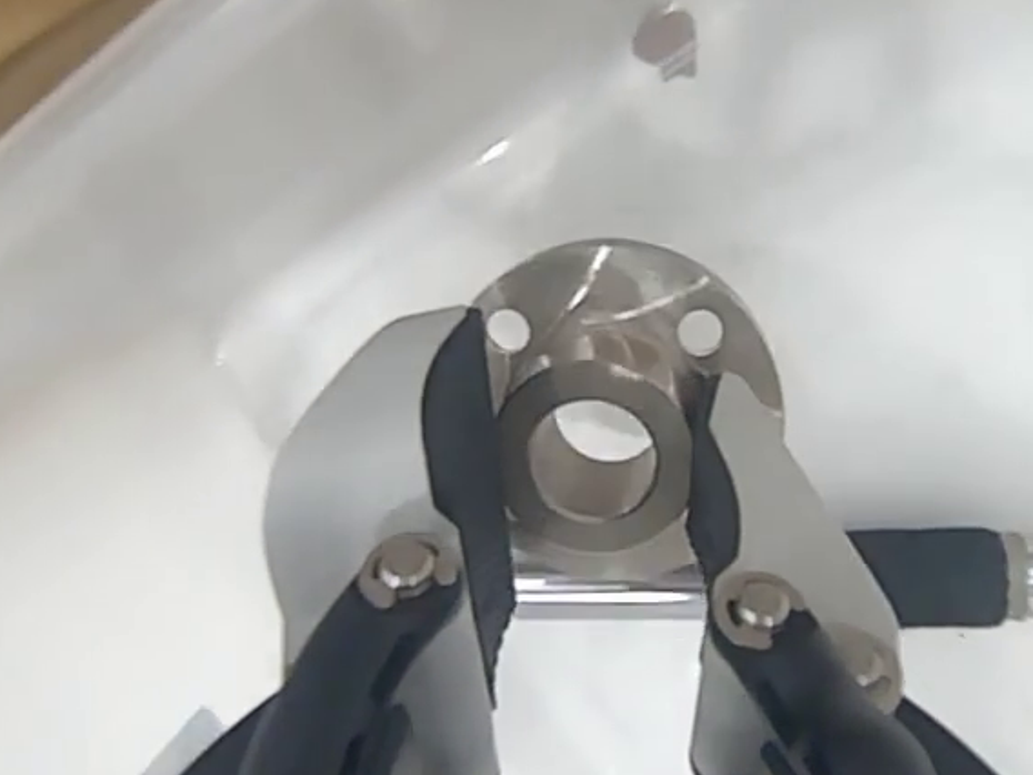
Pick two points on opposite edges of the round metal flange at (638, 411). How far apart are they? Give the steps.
Physical span ≈ 5.1 cm
Edges: (611, 241), (664, 575)
Span in the image = sqrt((664 - 611)^2 + (575 - 241)^2) = 338 px
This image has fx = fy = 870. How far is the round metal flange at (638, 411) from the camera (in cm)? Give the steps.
Distance from the camera = focal length * physical span / span in the image = 870 * 5.1 / 338 = 13.1 cm
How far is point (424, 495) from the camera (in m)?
0.102
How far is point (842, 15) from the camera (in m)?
0.150
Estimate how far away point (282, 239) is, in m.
0.180
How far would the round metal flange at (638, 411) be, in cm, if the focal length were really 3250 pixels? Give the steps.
Distance from the camera = focal length * physical span / span in the image = 3250 * 5.1 / 338 = 49.0 cm
